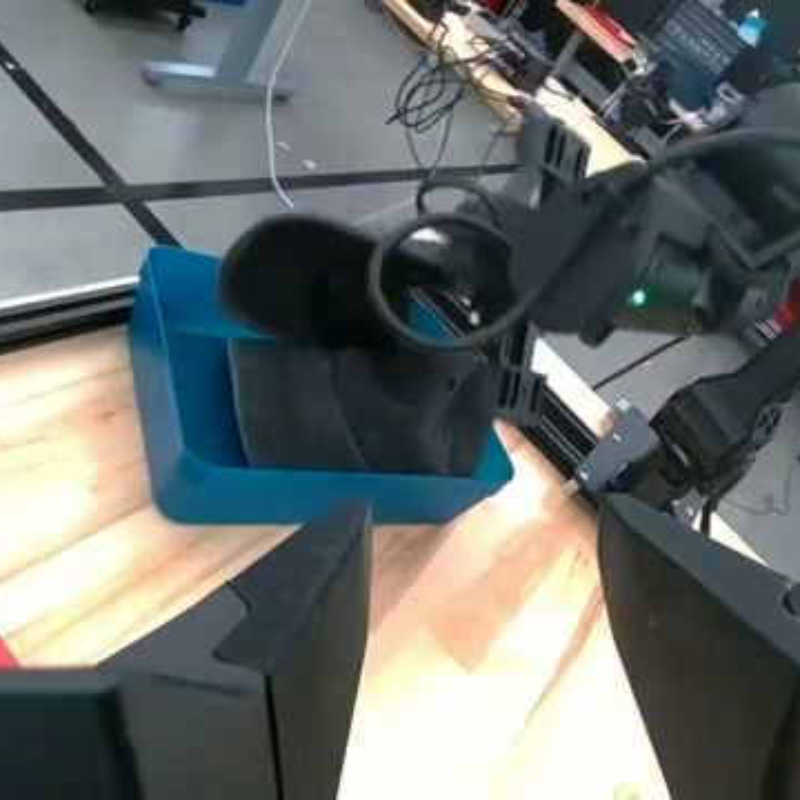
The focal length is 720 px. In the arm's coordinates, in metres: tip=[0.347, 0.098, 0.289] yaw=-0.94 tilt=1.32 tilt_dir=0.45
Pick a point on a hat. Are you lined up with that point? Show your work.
Hat: at (341, 356)
Where the gripper would land if lowered vertically: below the picture
Error right in the picture ≈ 0.049 m
Error up in the picture ≈ 0.328 m
Picture right, in the arm's axes = (cos(yaw), sin(yaw)) = (cos(-0.94), sin(-0.94)) = (0.590, -0.808)
Picture up, in the arm's axes = (-sin(yaw), cos(yaw)) = (0.808, 0.590)
Move = error right × picture right + error up × picture up = 0.049 × (0.590, -0.808) + 0.328 × (0.808, 0.590) = (0.294, 0.154) m
Target = tip + move = (0.347, 0.098) + (0.294, 0.154) = (0.641, 0.252) m
Distance to move = √(0.294² + 0.154²) = 0.332 m
Lined up (within 0.02 m)? 0.332 ≥ 0.02, so no
